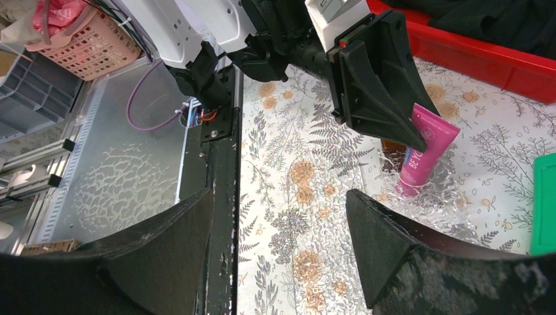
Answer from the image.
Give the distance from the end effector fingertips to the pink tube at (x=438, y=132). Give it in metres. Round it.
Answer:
~0.18 metres
